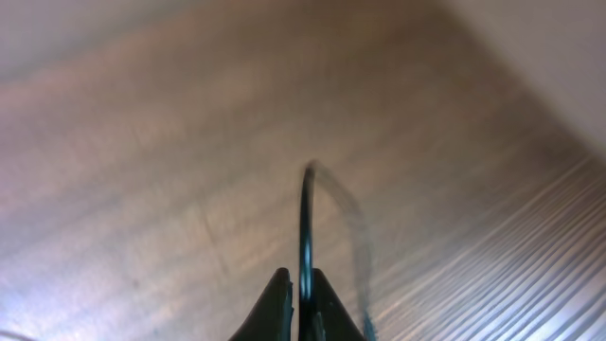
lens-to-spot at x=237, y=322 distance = 326 millimetres
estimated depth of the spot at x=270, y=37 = 438 millimetres
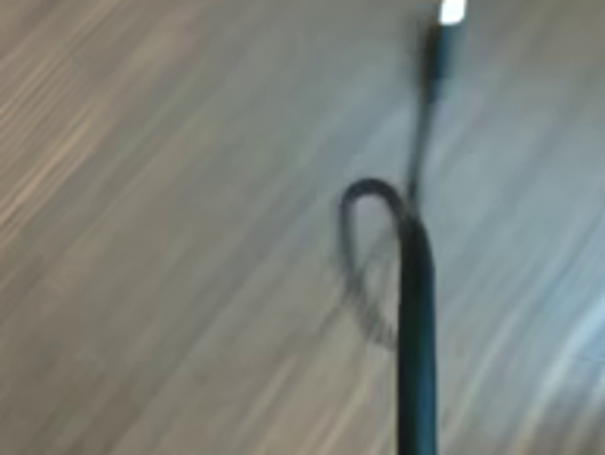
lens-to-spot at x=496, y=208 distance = 484 millimetres
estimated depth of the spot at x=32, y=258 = 422 millimetres
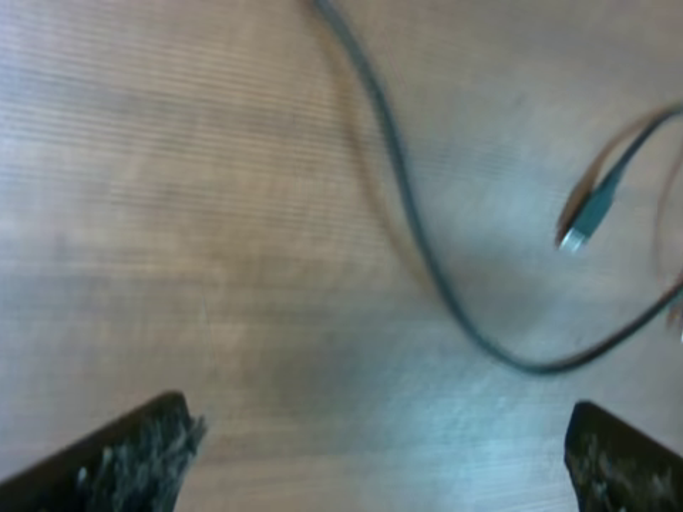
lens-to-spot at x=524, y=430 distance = 237 millimetres
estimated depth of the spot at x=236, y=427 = 188 millimetres
